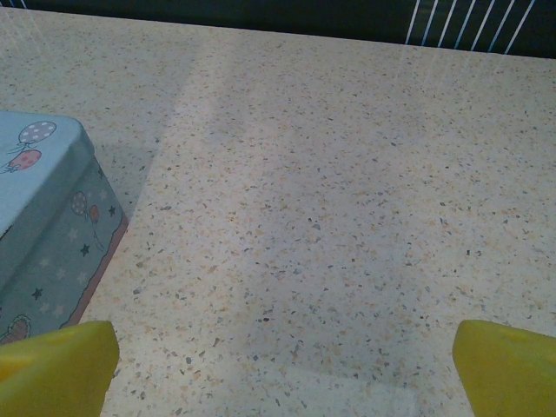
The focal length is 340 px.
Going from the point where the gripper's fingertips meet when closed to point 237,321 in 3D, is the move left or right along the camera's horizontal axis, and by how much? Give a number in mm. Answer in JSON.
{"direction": "left", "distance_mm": 24}

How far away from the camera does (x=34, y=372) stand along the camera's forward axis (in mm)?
66

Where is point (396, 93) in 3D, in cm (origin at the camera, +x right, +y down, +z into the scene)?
(11.2, -11.4, 32.4)

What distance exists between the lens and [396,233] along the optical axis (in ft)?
0.717

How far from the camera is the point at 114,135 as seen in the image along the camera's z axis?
279 millimetres

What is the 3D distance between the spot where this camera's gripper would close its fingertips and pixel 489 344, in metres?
0.050

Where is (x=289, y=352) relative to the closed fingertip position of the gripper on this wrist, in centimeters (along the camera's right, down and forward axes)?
(0.4, 3.6, 7.8)

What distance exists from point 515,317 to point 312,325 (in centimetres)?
11.2

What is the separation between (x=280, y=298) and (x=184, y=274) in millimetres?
58

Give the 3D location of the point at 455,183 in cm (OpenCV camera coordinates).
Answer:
(12.9, -2.1, 24.8)

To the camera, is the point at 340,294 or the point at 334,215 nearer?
the point at 340,294

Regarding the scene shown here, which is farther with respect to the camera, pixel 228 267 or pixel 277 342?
pixel 228 267

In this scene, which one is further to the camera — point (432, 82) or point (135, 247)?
point (432, 82)

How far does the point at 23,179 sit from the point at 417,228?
21.4cm

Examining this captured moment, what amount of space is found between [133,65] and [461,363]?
15.11 inches

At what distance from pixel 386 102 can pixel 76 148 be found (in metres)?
0.258

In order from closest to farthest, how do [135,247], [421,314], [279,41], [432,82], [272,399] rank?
[272,399] < [421,314] < [135,247] < [432,82] < [279,41]

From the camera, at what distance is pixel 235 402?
0.156 metres

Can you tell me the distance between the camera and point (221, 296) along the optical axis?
0.189m

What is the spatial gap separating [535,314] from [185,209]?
0.711ft

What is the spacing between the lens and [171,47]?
38.0 cm

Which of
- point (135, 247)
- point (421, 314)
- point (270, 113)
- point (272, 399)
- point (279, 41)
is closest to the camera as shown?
point (272, 399)

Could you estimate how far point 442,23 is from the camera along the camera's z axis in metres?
0.379

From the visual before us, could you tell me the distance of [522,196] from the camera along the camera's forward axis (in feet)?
0.789

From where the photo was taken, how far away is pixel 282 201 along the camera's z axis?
0.235 meters

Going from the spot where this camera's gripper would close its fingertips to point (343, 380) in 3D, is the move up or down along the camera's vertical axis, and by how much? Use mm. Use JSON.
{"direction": "down", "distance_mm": 46}

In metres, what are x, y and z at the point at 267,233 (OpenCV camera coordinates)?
(-0.008, 0.014, 0.217)
